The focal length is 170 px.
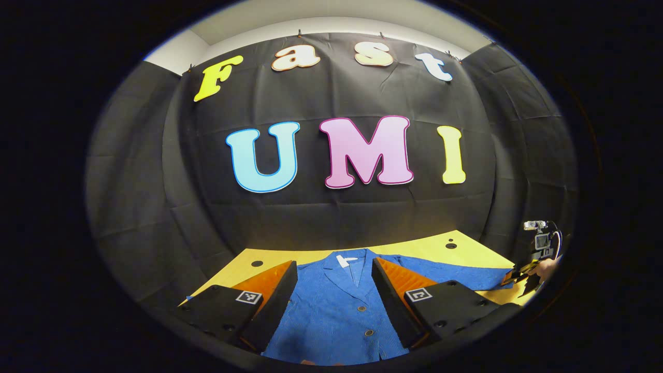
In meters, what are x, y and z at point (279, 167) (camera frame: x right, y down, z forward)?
(-0.197, -0.104, 0.612)

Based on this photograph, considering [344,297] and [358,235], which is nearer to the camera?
[344,297]

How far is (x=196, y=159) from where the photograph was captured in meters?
0.641

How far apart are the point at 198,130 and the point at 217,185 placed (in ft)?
1.175

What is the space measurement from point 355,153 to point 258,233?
597mm

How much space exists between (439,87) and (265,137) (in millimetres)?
792

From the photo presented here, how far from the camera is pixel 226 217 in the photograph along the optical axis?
0.704 metres

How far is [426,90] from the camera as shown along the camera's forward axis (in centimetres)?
47.9

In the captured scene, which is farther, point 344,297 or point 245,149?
point 245,149

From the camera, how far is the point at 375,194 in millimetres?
623

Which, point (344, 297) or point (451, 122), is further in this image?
point (451, 122)

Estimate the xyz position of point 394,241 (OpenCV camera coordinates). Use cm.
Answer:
(29.0, 26.2, 67.9)

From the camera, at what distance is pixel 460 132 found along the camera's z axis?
1.673 ft

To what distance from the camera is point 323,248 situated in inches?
27.75

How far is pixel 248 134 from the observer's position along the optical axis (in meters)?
0.580

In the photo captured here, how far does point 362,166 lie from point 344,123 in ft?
0.647

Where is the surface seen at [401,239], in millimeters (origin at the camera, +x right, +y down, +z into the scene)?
(321, 249, 674)

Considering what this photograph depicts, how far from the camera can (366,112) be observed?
55.2cm

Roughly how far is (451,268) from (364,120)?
2.232 ft

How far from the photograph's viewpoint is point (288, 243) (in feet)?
2.345

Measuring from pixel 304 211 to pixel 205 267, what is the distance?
2.226 feet
